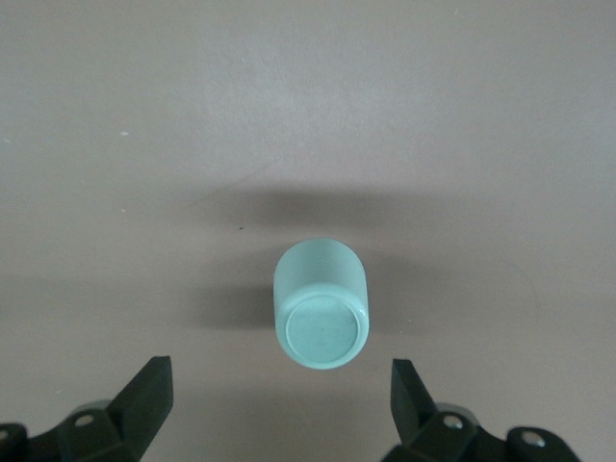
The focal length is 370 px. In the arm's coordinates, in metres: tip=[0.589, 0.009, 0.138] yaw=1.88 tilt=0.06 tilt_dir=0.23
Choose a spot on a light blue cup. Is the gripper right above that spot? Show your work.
Light blue cup: pixel (320, 274)
Where the gripper would land: (291, 315)
Gap right in the picture ≈ 0.017 m
Gap up in the picture ≈ 0.020 m
Picture right, in the arm's axes = (cos(yaw), sin(yaw)) = (cos(1.88), sin(1.88)) = (-0.304, 0.953)
Picture up, in the arm's axes = (-sin(yaw), cos(yaw)) = (-0.953, -0.304)
Move = gap right * picture right + gap up * picture up = 0.017 * (-0.304, 0.953) + 0.020 * (-0.953, -0.304) = (-0.024, 0.010) m
Target = tip + move = (0.589, 0.009) + (-0.024, 0.010) = (0.565, 0.019) m
Length of the move = sqrt((-0.024)^2 + 0.010^2) = 0.026 m
Lined up (within 0.02 m)? 0.026 >= 0.02, so no
